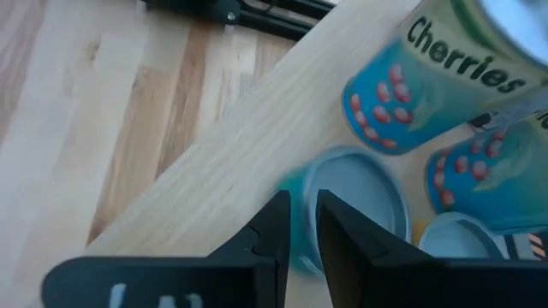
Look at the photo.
The along-axis distance from the fingertips to the board at (249, 154) works out to 4.1 centimetres.
The alignment correction needed for the board at (249, 154) in the gripper's frame is 2.6 centimetres left and 0.6 centimetres up.
